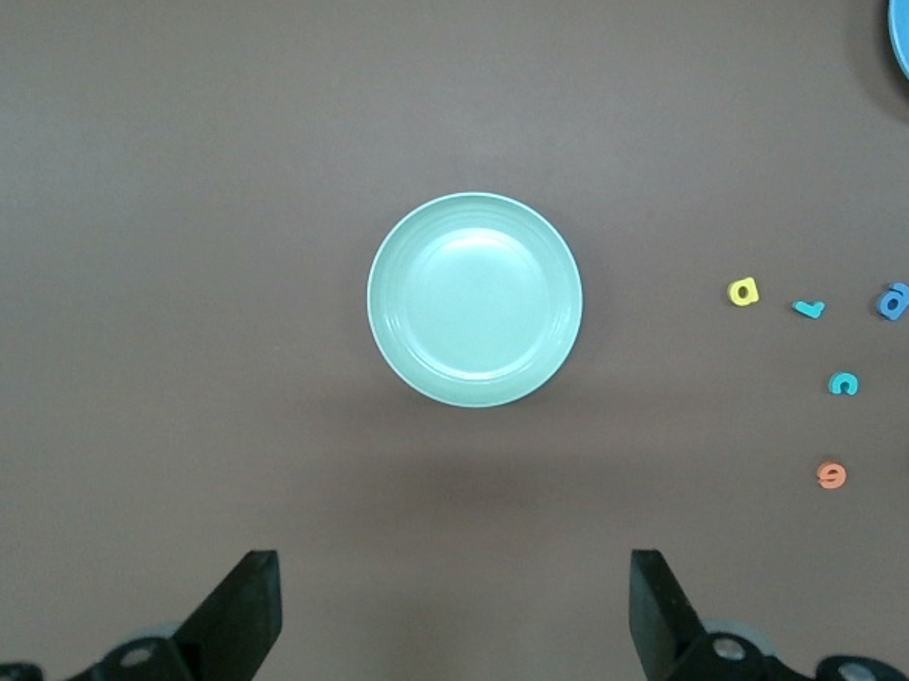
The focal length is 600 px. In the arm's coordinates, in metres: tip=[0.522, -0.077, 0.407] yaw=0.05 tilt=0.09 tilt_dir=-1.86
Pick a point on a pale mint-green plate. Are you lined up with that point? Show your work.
Pale mint-green plate: pixel (475, 285)
Where the gripper would land: (495, 332)
Gap right in the picture: about -0.018 m
Gap up in the picture: about 0.045 m
Picture right, in the arm's axes = (cos(yaw), sin(yaw)) = (cos(0.05), sin(0.05)) = (0.999, 0.050)
Picture up, in the arm's axes = (-sin(yaw), cos(yaw)) = (-0.050, 0.999)
Move = gap right * picture right + gap up * picture up = -0.018 * (0.999, 0.050) + 0.045 * (-0.050, 0.999) = (-0.020, 0.044) m
Goal = tip + move = (0.522, -0.077) + (-0.020, 0.044) = (0.502, -0.033) m
Length of the move = sqrt((-0.020)^2 + 0.044^2) = 0.048 m
Lined up (within 0.02 m)? 0.048 >= 0.02, so no
